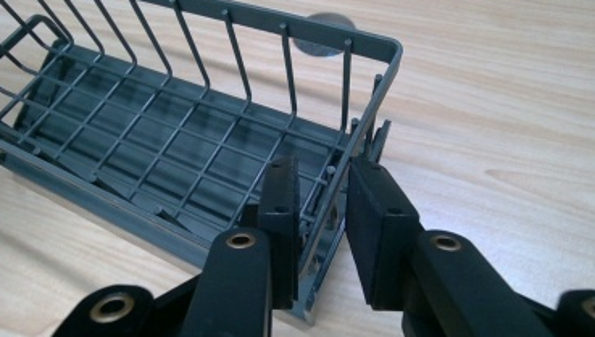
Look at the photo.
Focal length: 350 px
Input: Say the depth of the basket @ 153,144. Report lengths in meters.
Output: 0.213 meters
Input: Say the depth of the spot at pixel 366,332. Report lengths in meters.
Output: 0.172 meters
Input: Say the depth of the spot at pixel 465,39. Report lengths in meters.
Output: 0.259 meters
